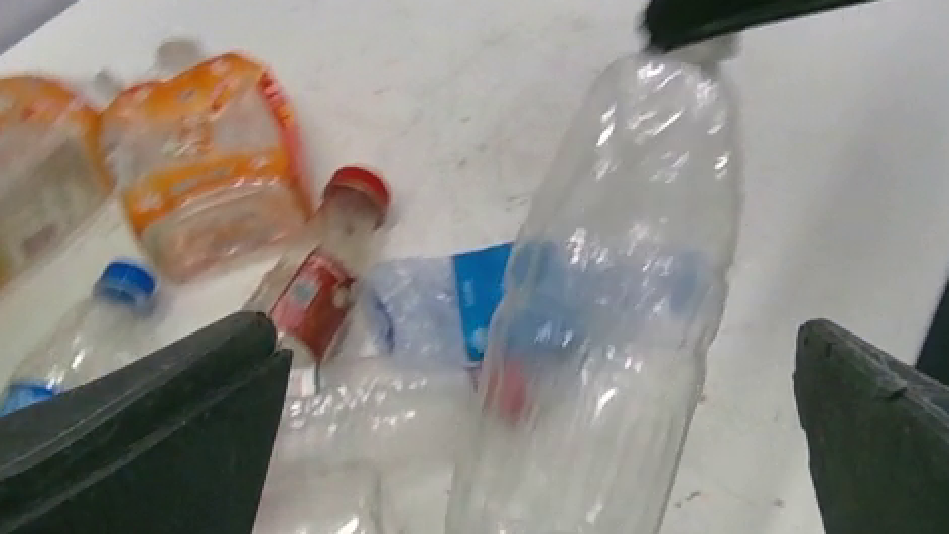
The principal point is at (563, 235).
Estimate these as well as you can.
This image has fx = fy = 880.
Query: Using camera axes x right, y down, z forward, what displacement in mm would take the gripper's fingertips to the bottle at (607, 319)?
Result: [18, 8, 108]
Query: Determine where the label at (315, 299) lies with respect to the gripper's fingertips, reporting x, y, z in mm with camera axes x right, y down, z forward.
Result: [-129, 18, 321]
